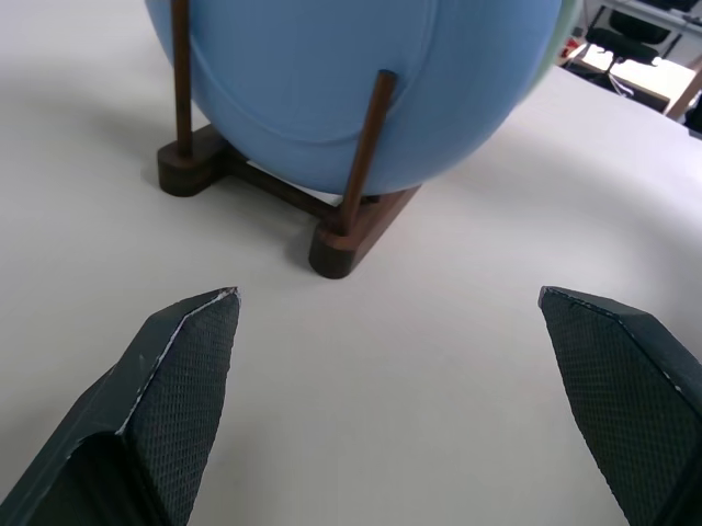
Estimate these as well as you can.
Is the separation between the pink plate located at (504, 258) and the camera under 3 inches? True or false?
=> Not in view
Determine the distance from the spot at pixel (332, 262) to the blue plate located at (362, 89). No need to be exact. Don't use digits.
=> Three inches
